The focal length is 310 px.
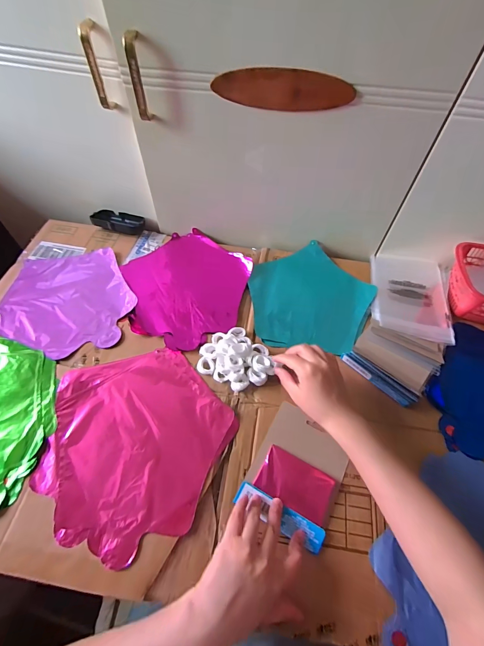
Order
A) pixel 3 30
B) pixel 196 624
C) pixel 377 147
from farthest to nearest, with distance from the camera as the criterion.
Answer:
1. pixel 3 30
2. pixel 377 147
3. pixel 196 624

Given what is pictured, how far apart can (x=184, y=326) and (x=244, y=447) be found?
0.22 meters

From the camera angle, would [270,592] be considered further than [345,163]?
No

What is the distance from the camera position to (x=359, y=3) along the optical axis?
21.59 inches

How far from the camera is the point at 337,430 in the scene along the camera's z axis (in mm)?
386

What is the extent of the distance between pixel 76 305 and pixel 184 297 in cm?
19.4

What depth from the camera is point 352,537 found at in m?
0.39

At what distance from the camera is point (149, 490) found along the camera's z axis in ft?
1.34

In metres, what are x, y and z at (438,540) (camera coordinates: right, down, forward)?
(0.192, 0.212, 0.307)

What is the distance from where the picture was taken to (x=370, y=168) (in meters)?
0.61

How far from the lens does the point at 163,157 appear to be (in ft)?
1.93

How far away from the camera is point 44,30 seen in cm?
131.7

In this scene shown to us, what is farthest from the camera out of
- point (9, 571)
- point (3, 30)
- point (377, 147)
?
point (3, 30)

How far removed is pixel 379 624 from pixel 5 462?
49.7 centimetres

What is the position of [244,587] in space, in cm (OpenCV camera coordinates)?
(0.3, 26.0, 31.1)

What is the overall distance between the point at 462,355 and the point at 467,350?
0.01 meters

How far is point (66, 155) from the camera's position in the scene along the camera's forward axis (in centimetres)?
116.6

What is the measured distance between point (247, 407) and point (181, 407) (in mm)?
99

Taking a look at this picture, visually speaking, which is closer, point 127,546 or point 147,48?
point 127,546

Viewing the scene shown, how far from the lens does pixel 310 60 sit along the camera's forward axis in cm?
60.9

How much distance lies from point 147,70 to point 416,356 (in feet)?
1.94

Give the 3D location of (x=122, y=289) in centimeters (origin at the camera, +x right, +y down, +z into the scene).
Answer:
(-22.3, -6.3, 58.7)

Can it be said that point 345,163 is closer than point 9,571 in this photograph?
No
